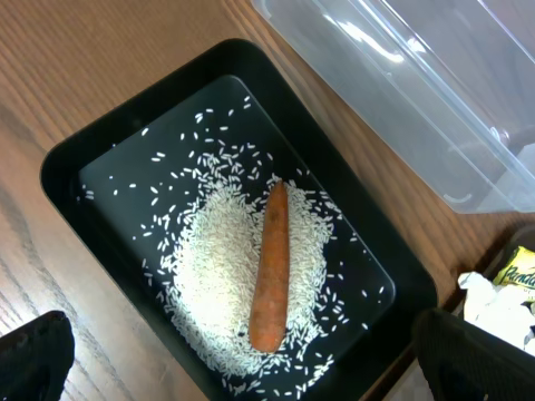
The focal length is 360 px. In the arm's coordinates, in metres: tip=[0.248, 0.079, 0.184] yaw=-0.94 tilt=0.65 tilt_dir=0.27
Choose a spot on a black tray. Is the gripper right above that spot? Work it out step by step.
Black tray: at (232, 74)
Going straight down, the gripper lands at: (176, 279)
Error right in the image ~ 0.041 m
Error up in the image ~ 0.170 m
Image right, in the arm's axes = (cos(yaw), sin(yaw)) = (cos(-0.94), sin(-0.94)) = (0.590, -0.808)
Image up, in the arm's axes = (-sin(yaw), cos(yaw)) = (0.808, 0.590)
Move = error right * image right + error up * image up = 0.041 * (0.590, -0.808) + 0.170 * (0.808, 0.590) = (0.162, 0.067) m
New position = tip + move = (0.248, 0.079) + (0.162, 0.067) = (0.410, 0.146) m
Distance to move = sqrt(0.162**2 + 0.067**2) = 0.175 m
Lined up (within 0.02 m)? 0.175 >= 0.02, so no
